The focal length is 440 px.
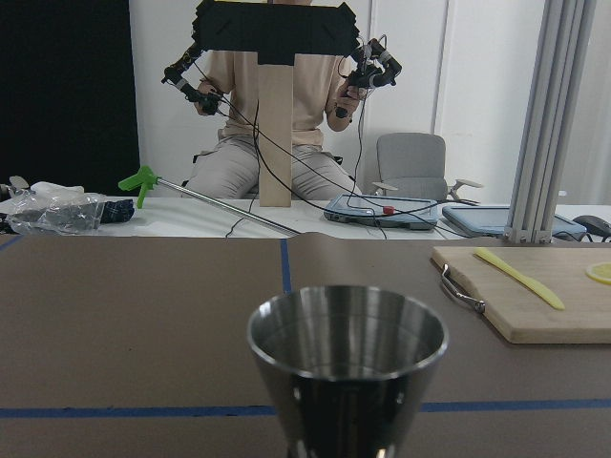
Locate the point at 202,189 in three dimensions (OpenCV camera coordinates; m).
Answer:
(-0.335, -0.137, 1.442)

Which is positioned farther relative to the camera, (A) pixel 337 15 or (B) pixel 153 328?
(A) pixel 337 15

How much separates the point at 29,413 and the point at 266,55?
1.065 m

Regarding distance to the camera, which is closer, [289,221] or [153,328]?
[153,328]

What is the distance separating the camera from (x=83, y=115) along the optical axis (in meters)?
2.279

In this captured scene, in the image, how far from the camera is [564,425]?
0.323m

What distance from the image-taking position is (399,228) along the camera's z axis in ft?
3.728

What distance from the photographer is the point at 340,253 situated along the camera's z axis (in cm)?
65.4

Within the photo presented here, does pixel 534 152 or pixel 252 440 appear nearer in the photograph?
pixel 252 440

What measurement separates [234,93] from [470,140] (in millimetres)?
1591

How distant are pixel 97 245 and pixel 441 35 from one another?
2.391 m

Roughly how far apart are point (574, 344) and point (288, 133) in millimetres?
969

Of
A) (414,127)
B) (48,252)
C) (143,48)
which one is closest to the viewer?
(48,252)

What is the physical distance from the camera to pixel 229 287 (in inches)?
20.75

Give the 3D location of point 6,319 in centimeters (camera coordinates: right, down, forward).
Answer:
(-29.9, 8.7, 44.0)

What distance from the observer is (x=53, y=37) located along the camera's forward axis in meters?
2.159

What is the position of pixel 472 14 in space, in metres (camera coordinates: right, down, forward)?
(0.923, -1.207, 2.463)

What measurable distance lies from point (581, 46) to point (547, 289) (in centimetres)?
37.3

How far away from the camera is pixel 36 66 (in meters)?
2.184

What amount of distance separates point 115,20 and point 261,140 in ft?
4.792

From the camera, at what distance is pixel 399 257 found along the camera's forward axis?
0.645 meters

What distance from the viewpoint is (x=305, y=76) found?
164.2 cm

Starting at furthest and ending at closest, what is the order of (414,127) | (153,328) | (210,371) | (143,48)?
(414,127)
(143,48)
(153,328)
(210,371)
